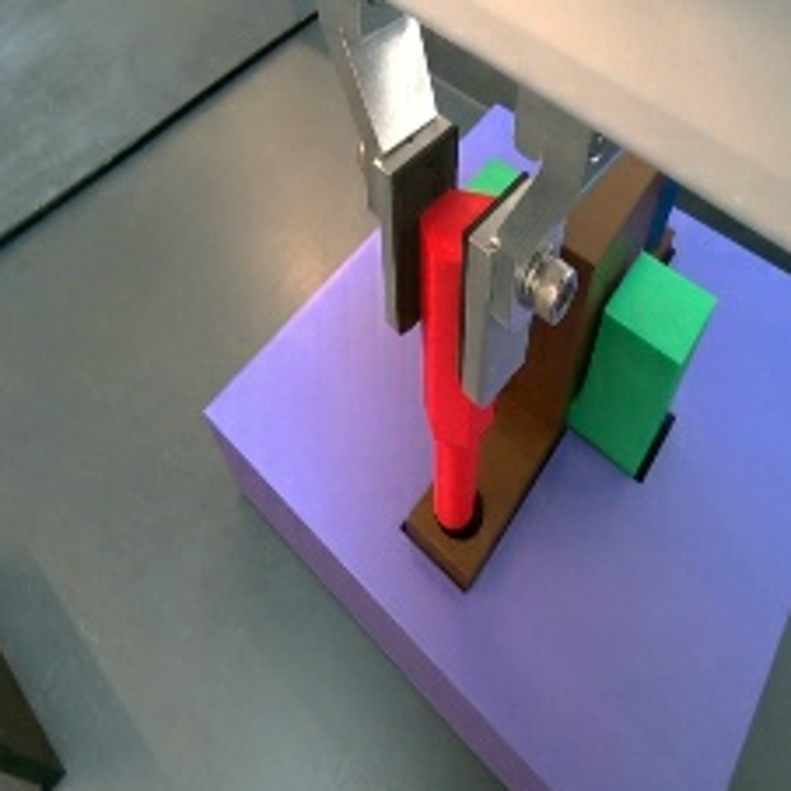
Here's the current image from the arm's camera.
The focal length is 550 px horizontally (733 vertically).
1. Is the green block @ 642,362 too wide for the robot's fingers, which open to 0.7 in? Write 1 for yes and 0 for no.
1
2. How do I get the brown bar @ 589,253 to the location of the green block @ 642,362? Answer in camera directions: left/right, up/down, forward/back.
1.0 in right, then 0.9 in down, then 0.9 in forward
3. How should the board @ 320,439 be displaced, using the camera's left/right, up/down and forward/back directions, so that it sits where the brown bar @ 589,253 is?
3.8 in right, then 1.7 in up, then 2.7 in back
